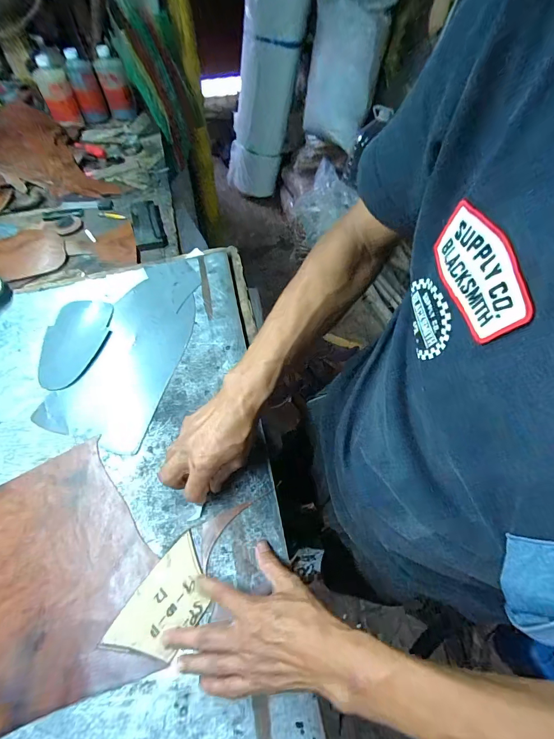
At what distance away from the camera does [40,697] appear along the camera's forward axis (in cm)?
34.4

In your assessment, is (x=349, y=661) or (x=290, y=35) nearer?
(x=349, y=661)

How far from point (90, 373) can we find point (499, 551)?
0.537m

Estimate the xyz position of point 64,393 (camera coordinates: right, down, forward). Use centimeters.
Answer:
(-31.1, 3.6, 51.5)

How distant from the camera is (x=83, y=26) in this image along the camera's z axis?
112.6 cm

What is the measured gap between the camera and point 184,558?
40.1cm

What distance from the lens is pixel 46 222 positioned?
2.413ft

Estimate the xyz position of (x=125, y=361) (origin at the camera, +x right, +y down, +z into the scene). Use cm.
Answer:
(-23.4, -1.3, 54.4)

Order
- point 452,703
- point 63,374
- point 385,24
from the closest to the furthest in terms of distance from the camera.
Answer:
point 452,703, point 63,374, point 385,24

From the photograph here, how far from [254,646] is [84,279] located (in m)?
0.603

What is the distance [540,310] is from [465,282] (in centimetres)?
4.8

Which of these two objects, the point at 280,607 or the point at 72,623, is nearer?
the point at 280,607

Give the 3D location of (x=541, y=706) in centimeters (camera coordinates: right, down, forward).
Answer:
(17.3, 22.1, 23.1)

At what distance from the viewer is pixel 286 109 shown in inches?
75.98

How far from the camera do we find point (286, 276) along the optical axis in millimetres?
2058

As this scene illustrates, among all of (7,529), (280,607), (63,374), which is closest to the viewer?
(280,607)

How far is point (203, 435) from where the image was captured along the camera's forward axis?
0.377 metres

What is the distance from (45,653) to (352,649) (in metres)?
0.315

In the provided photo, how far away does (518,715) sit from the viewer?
231 millimetres

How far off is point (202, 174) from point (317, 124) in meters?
0.679

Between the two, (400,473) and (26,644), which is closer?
(400,473)

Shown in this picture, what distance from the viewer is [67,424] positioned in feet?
1.608

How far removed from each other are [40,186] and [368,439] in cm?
93.4
